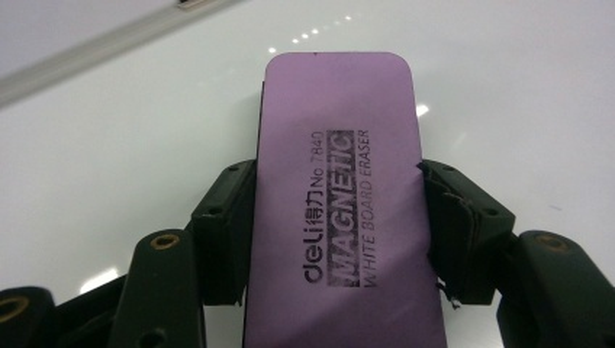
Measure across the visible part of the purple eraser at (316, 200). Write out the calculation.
True size: about 4.5 cm
Edge pixels: (256, 200), (424, 200)
Size in pixels = 424 - 256 = 168 px
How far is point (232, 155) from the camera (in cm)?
13.0
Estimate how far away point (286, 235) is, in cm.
8.1
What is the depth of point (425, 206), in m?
0.083
